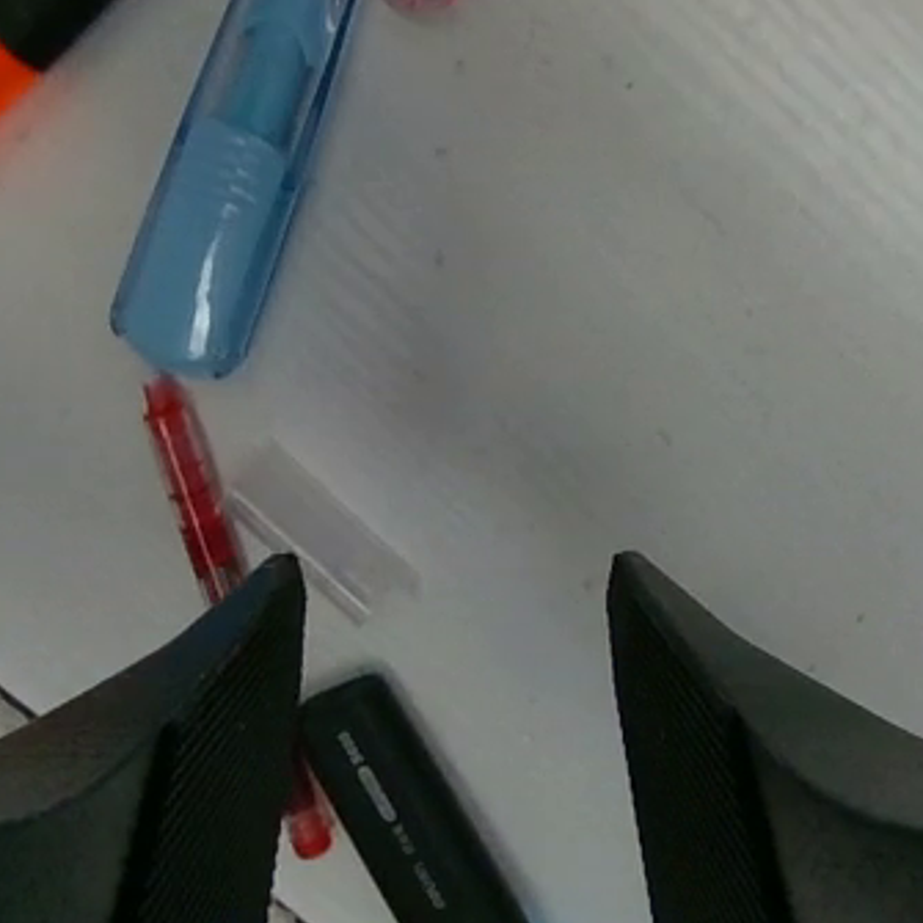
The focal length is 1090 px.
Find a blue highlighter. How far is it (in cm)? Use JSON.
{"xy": [232, 152], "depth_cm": 19.5}
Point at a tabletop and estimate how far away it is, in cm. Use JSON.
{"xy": [805, 293], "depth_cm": 20.8}
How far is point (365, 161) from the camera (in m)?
0.207
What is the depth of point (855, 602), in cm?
22.7
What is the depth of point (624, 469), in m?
0.222
